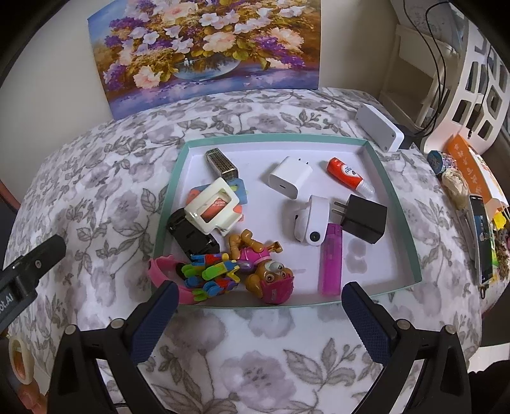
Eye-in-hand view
### How wide is the white charger at (291, 174) from the gripper's point of view?
Approximately 1.5 in

### ok so the purple lighter at (330, 272) and the white charger at (291, 174), which one is further away from the camera in this shot
The white charger

